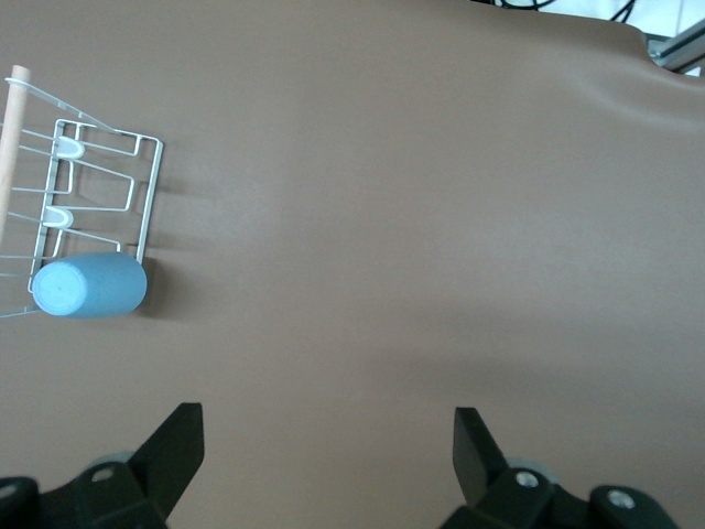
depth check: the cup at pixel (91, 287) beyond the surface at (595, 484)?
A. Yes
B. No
B
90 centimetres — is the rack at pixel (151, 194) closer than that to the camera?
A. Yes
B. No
A
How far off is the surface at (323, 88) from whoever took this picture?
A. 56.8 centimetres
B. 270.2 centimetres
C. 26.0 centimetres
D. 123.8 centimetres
A
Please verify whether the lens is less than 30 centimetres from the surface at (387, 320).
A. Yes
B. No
B
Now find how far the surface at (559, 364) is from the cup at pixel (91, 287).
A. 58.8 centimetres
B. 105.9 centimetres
A
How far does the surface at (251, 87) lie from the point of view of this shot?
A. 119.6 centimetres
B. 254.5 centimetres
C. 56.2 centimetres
C
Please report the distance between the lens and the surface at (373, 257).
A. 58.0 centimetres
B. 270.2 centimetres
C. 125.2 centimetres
A
